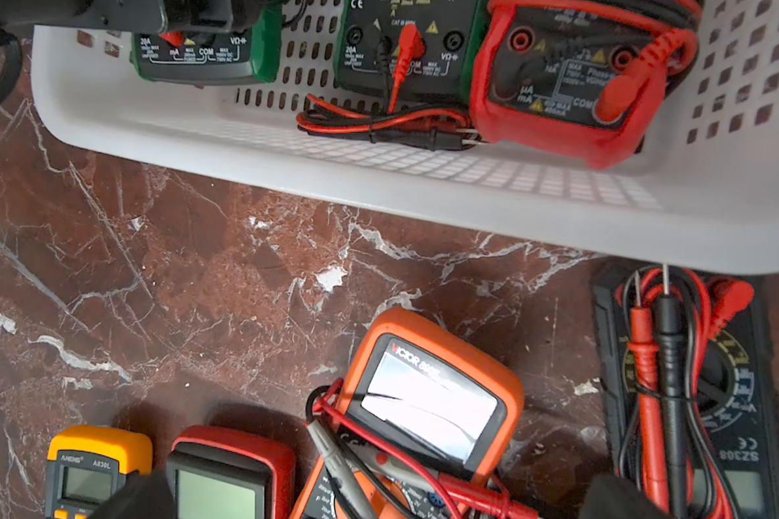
Holding the red meter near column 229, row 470 still, which way must the gripper be shifted, left or right as the camera sees it, to end up at the red meter? -> left
If a tool must reach the red meter from the side not facing the orange multimeter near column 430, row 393, is that left or right, from the camera's view? -> left
